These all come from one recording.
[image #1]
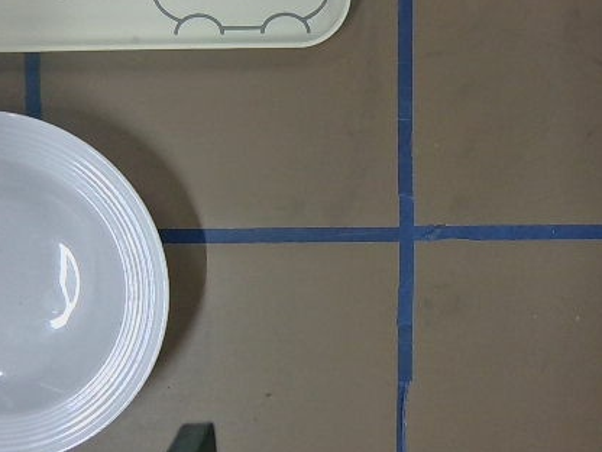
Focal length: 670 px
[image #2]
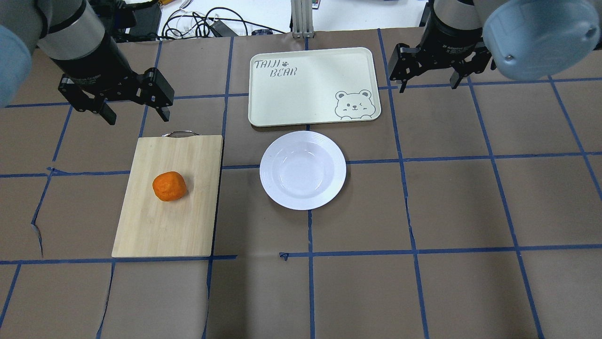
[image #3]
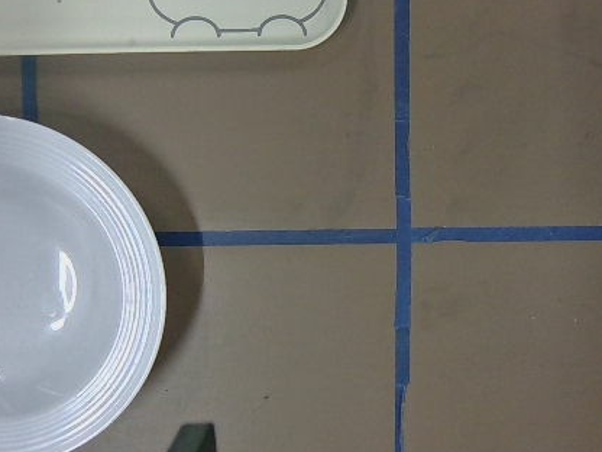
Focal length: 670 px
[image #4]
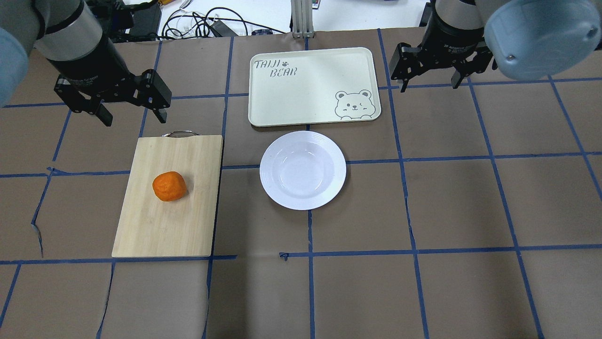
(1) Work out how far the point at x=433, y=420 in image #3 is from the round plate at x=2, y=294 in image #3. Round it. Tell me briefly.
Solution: About 31 centimetres, straight-line.
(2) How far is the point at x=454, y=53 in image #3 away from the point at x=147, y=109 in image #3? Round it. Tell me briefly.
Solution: Roughly 21 centimetres in a straight line.
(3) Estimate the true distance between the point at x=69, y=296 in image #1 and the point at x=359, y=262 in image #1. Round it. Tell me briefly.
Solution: ~20 centimetres
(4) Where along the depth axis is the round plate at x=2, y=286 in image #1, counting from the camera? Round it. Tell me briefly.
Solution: Looks like 47 centimetres.
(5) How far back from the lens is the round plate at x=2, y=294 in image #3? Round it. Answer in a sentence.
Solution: The camera is 47 centimetres from the round plate at x=2, y=294 in image #3.
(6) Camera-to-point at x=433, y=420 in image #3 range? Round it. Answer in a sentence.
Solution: I'd say 48 centimetres.
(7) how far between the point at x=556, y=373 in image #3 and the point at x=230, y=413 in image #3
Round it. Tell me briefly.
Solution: About 23 centimetres apart.
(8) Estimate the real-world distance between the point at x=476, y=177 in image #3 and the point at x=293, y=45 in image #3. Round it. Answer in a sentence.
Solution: It comes to 15 centimetres.
